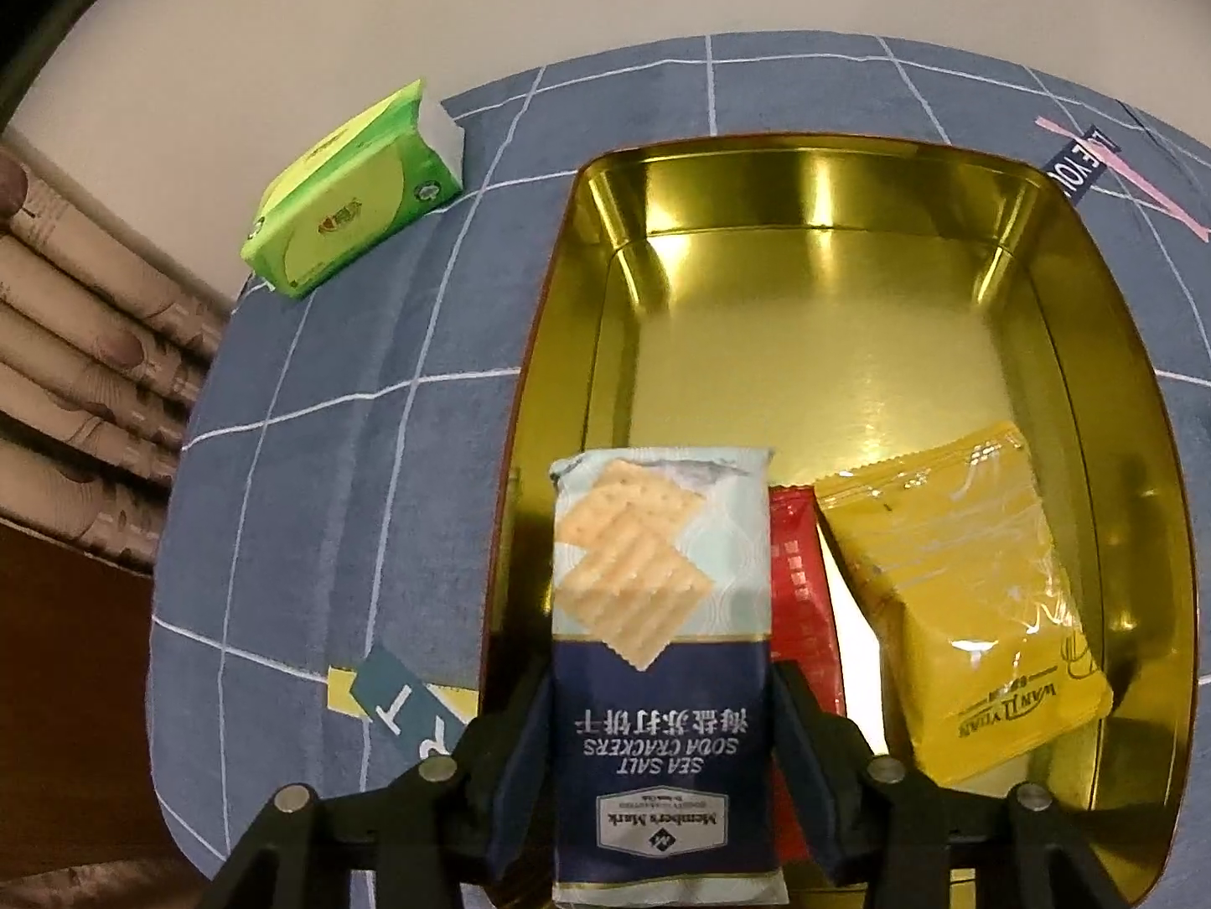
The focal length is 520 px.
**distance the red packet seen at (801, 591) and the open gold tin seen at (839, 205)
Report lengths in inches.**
5.8

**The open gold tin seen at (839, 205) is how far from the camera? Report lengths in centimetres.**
16.0

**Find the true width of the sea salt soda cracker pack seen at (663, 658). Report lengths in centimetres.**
4.7

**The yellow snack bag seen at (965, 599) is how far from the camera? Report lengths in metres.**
0.117

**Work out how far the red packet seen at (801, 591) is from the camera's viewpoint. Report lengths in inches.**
5.2

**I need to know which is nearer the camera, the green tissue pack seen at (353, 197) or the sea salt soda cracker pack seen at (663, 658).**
sea salt soda cracker pack

